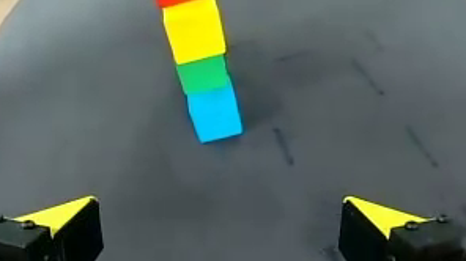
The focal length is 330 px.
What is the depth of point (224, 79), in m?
0.206
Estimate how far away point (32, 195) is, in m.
0.207
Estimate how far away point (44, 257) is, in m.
0.063
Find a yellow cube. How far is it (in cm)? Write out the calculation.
Location: (192, 22)
Endpoints: (187, 3), (203, 59)
Span in pixels = √((203 − 187)² + (59 − 3)²) = 58 px
Physical span ≈ 3.3 cm
Depth = focal length × physical span / span in pixels = 330 × 3.3 / 58 = 18.8 cm
